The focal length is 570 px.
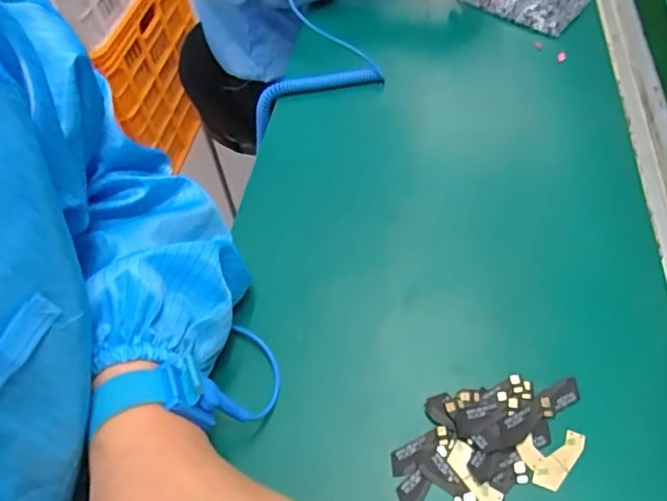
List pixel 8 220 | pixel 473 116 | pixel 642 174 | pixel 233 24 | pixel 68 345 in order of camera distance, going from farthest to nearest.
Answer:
pixel 233 24
pixel 473 116
pixel 642 174
pixel 68 345
pixel 8 220

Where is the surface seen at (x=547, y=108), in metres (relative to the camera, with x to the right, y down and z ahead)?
(0.202, -0.133, 0.512)

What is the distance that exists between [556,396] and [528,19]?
15.72 inches

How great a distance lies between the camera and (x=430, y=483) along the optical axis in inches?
11.86

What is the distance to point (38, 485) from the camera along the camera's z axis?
9.58 inches

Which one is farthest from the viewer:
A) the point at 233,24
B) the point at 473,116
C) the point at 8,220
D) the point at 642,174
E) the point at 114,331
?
the point at 233,24

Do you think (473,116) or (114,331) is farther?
(473,116)

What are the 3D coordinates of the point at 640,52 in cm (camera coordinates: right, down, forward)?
(29.6, -19.0, 51.1)

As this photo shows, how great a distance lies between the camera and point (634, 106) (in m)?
0.466

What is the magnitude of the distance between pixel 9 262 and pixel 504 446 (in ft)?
0.806

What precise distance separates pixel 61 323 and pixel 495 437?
217 millimetres

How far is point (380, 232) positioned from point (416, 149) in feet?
0.304

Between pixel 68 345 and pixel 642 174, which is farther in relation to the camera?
pixel 642 174

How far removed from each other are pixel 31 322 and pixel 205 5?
0.554 meters

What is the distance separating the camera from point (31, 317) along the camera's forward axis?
0.789 feet

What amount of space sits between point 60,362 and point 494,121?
43.3 centimetres

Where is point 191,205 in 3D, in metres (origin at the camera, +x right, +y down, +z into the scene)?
(-0.090, -0.030, 0.385)

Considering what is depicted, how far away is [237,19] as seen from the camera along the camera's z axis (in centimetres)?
67.8

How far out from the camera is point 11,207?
0.229 meters

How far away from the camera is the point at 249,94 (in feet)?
2.455

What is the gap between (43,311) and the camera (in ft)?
0.799

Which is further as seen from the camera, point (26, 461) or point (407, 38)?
point (407, 38)

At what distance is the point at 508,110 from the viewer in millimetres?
539
